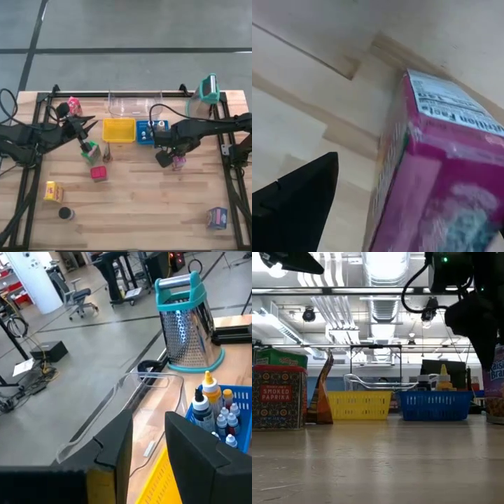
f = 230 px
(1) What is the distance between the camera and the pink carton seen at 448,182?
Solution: Estimated at 66 millimeters.
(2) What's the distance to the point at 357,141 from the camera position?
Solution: Estimated at 201 millimeters.
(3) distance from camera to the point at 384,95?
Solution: The point at 384,95 sits about 183 millimeters away.
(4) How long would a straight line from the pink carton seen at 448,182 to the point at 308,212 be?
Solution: That's roughly 47 millimeters.
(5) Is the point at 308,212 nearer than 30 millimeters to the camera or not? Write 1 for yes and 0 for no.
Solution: 0
